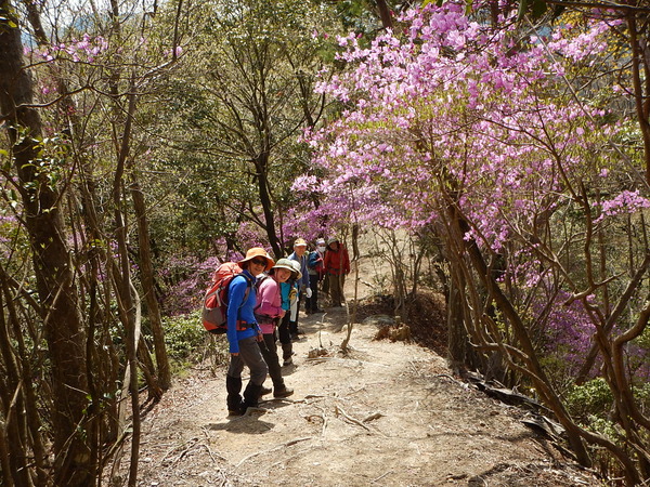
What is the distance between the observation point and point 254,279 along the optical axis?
648cm

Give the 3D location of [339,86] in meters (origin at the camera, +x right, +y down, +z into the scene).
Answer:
(0.22, -2.36, 9.54)

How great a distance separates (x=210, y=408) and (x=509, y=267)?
5255mm

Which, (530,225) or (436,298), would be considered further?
(436,298)

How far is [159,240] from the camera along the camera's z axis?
17.7m

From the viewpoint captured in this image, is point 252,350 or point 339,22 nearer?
point 252,350

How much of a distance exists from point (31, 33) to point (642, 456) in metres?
6.04

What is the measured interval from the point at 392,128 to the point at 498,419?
341 centimetres

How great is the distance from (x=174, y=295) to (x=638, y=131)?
1293 cm

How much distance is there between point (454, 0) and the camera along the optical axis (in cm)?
517

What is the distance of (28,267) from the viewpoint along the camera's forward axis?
430 cm

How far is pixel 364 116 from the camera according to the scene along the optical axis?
8898mm

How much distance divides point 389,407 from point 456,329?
11.7 feet

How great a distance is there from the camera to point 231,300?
6.23 metres

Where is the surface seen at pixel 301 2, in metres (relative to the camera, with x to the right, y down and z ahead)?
(-0.58, -5.96, 15.79)

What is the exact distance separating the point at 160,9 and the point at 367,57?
19.7 feet

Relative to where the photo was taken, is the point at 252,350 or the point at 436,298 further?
the point at 436,298

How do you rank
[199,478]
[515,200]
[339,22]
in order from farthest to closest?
[339,22]
[515,200]
[199,478]

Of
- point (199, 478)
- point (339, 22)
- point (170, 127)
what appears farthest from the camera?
point (339, 22)

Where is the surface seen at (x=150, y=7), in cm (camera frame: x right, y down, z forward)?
(-181, -244, 659)

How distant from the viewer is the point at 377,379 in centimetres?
827

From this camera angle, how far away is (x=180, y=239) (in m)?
18.8

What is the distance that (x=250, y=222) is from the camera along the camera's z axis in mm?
20578
